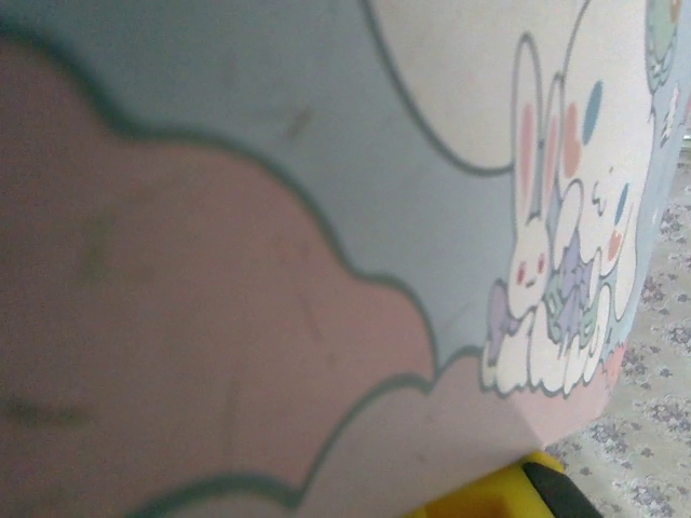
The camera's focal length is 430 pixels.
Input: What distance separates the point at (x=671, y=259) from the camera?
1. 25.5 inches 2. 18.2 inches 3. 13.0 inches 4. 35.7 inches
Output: 1. 25.5 inches
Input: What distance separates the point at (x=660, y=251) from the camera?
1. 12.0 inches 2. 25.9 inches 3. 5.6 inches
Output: 2. 25.9 inches
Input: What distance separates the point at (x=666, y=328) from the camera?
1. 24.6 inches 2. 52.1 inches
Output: 1. 24.6 inches
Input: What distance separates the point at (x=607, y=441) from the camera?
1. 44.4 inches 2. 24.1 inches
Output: 2. 24.1 inches
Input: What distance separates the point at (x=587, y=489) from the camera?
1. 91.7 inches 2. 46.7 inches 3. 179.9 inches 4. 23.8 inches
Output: 4. 23.8 inches
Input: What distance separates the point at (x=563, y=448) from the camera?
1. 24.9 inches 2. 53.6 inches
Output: 1. 24.9 inches
